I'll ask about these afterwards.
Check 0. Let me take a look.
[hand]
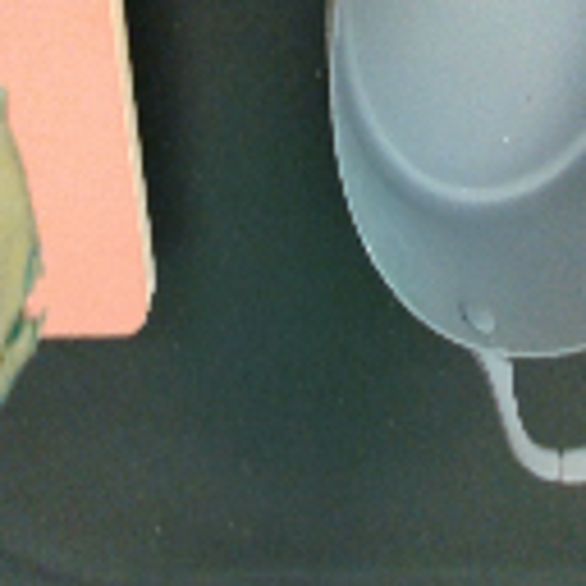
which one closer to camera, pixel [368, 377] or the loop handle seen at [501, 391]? the loop handle seen at [501, 391]
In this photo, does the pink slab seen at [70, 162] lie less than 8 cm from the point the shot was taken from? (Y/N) N.
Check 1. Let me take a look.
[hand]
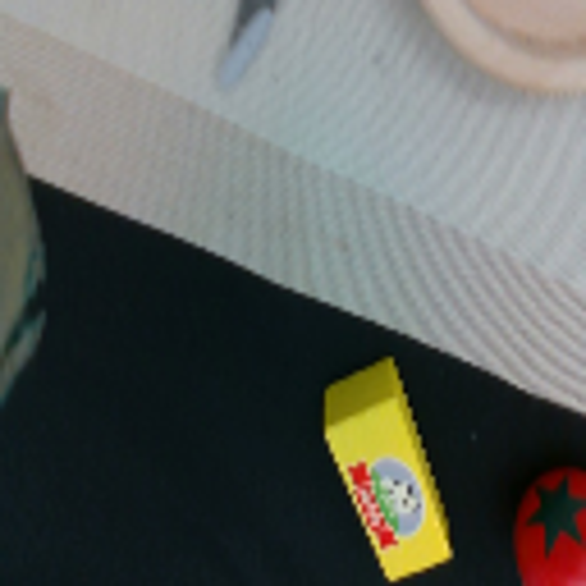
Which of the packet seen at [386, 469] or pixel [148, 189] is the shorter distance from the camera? I'd say pixel [148, 189].
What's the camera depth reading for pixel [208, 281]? 24.7 cm.
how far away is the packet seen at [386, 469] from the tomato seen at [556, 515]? Around 8.0 cm, point to point.
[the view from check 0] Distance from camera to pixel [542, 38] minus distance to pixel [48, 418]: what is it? -5.9 cm, approximately.
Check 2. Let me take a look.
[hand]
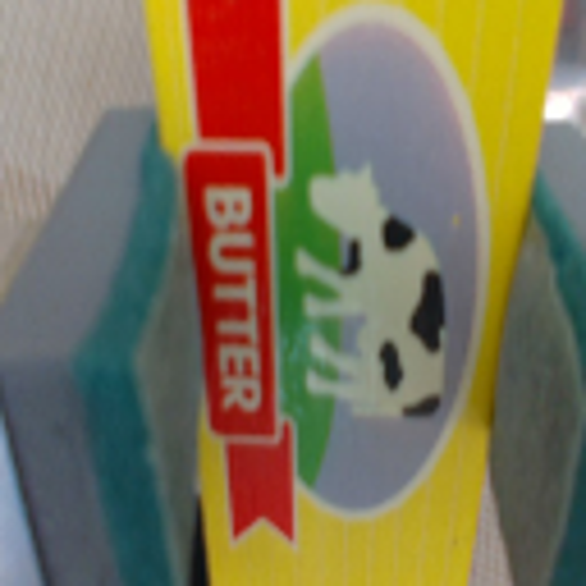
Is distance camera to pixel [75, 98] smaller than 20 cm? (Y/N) Y.
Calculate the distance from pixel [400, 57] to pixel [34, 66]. Somewhere around 8.3 cm.
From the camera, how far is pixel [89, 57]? Approximately 11.2 cm.
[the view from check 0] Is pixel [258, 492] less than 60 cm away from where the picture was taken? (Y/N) Y.
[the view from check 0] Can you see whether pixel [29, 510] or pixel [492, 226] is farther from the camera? Pixel [29, 510] lies farther out.
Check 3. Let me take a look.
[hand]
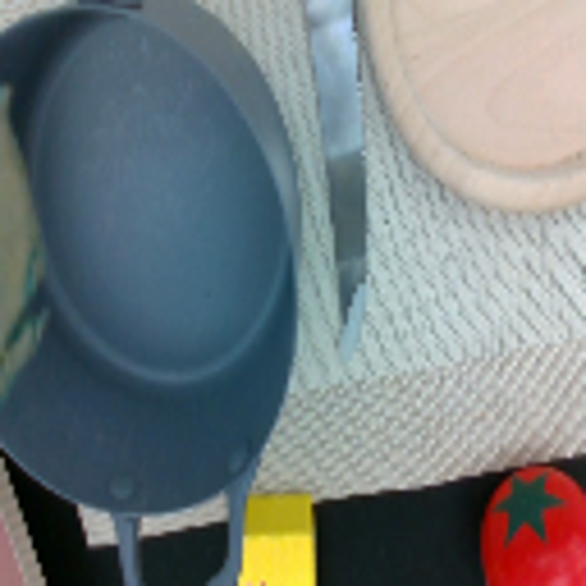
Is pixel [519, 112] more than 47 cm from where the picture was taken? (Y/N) N.
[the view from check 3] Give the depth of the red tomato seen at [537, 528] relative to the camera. About 24.2 cm from the camera.
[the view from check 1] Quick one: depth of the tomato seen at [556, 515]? I'd say 26.2 cm.
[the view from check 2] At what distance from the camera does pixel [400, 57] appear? 6.0 cm.
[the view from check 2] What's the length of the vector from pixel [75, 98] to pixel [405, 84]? Roughly 7.8 cm in a straight line.
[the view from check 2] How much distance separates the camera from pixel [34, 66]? About 11.2 cm from the camera.
